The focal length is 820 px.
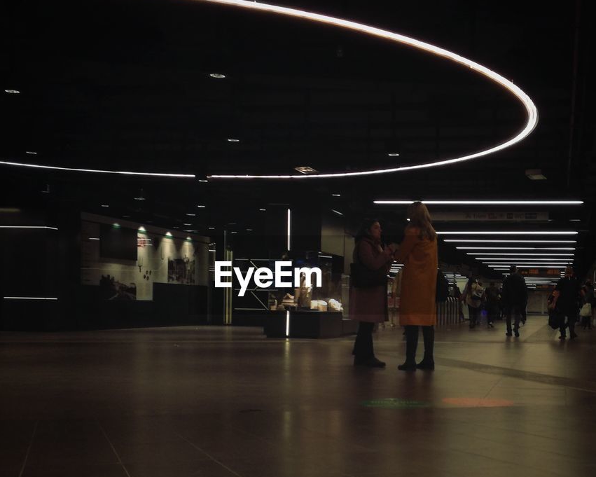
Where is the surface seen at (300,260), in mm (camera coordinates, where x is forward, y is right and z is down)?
(19003, 50, 502)

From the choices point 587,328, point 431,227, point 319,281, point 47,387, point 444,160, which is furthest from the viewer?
point 587,328

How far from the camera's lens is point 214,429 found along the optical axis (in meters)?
5.13

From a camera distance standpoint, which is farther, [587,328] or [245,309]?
[587,328]

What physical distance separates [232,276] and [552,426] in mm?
16390

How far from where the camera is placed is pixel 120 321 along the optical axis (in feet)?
86.4

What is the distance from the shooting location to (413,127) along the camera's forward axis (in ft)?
55.2

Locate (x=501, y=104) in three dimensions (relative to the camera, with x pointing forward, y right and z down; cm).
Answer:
(1482, 366, -240)

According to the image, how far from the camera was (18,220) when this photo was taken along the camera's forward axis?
73.2ft

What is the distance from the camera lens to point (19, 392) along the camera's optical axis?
706cm

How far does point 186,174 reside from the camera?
18365 millimetres

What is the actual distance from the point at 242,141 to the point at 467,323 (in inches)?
932

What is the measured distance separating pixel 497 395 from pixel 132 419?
3.33 meters

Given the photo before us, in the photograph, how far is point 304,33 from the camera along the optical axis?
9.32 m

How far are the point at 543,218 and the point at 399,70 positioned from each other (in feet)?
59.0

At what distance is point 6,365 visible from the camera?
1012 centimetres

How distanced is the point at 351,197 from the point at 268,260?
3.60m

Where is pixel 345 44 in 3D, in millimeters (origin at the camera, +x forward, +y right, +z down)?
(9263, 532, -2156)

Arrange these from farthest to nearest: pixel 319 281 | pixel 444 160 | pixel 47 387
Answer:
pixel 319 281 > pixel 444 160 > pixel 47 387

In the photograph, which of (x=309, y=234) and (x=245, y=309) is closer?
(x=309, y=234)

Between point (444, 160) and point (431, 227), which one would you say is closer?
point (431, 227)

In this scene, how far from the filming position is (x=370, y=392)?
723 cm

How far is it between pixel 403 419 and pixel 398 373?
144 inches
